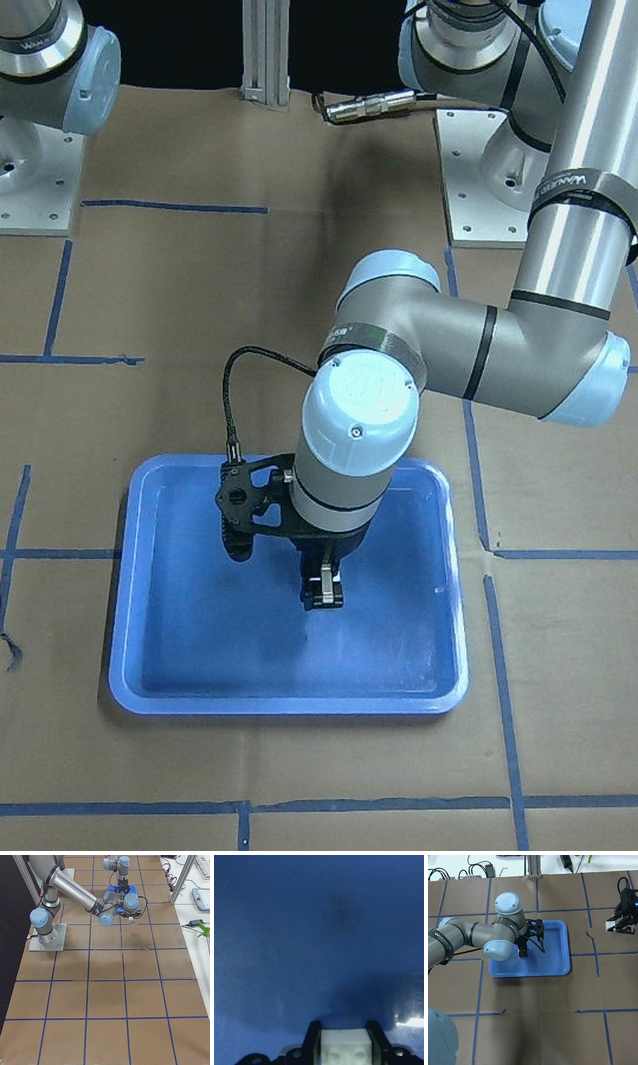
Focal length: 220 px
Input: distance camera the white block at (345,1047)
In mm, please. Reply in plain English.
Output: Looks like 139 millimetres.
